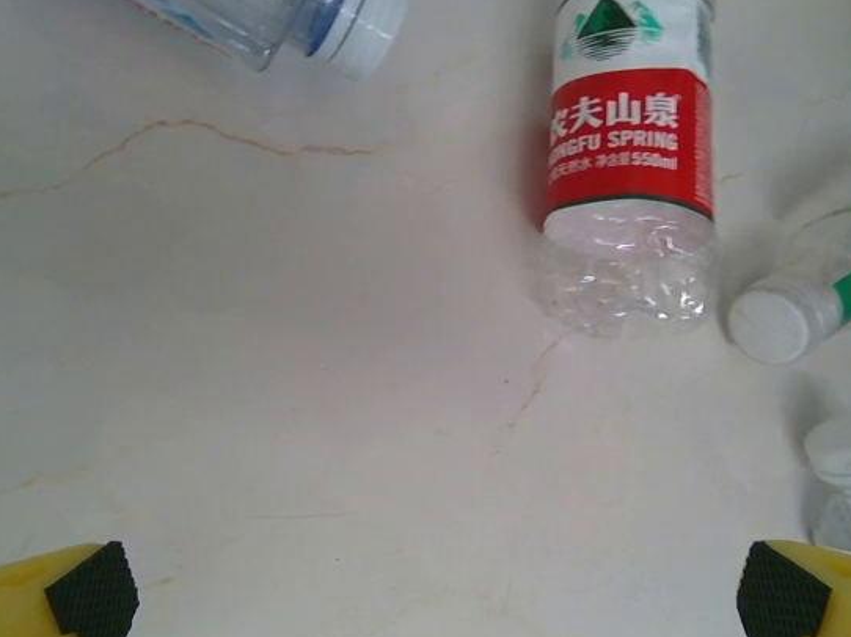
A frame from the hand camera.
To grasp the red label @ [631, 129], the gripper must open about 5.7 centimeters.
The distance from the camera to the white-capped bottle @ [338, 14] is 17.1 centimeters.
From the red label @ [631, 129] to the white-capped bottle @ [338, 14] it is 10.7 centimeters.
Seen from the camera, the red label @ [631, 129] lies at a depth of 21.4 centimeters.
